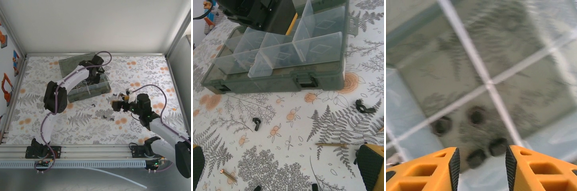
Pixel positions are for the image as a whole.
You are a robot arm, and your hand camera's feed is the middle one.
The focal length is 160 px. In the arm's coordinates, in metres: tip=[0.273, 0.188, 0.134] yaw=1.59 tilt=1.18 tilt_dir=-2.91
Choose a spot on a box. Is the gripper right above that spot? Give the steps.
Box: at (271, 81)
Going straight down, the gripper lands at: (328, 183)
Error right in the picture ≈ -0.055 m
Error up in the picture ≈ 0.147 m
Picture right, in the arm's axes = (cos(yaw), sin(yaw)) = (cos(1.59), sin(1.59)) = (-0.019, 1.000)
Picture up, in the arm's axes = (-sin(yaw), cos(yaw)) = (-1.000, -0.019)
Move = error right × picture right + error up × picture up = -0.055 × (-0.019, 1.000) + 0.147 × (-1.000, -0.019) = (-0.146, -0.058) m
New position = tip + move = (0.273, 0.188) + (-0.146, -0.058) = (0.127, 0.130) m
Distance to move = √((-0.146)² + (-0.058)²) = 0.157 m
Lined up (within 0.02 m)? 0.157 ≥ 0.02, so no
